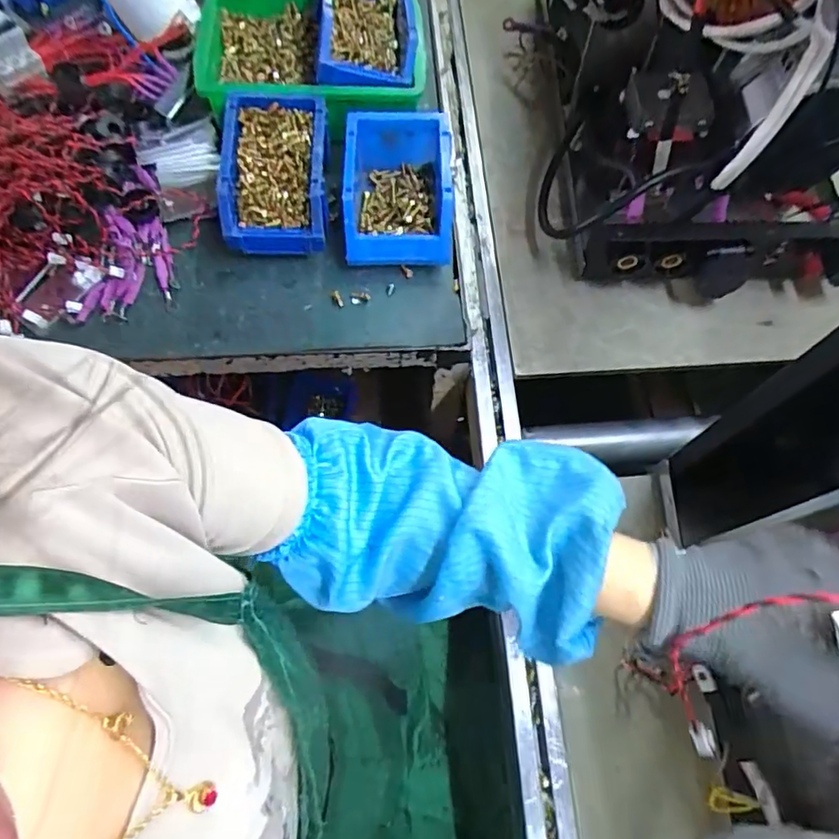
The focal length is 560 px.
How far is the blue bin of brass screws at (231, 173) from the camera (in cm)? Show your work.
Opposite edges: (271, 95), (271, 255)
Real size ≈ 17.2 cm
Size in the image = 255 - 95 = 160 px
Distance = focal length · real size / size in the image = 560 · 17.2 / 160 = 60.2 cm
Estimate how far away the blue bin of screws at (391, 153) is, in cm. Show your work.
Opposite edges: (397, 112), (398, 266)
Real size ≈ 16.4 cm
Size in the image = √((398 - 397)² + (266 - 112)²) = 154 px
Distance = focal length · real size / size in the image = 560 · 16.4 / 154 = 59.6 cm
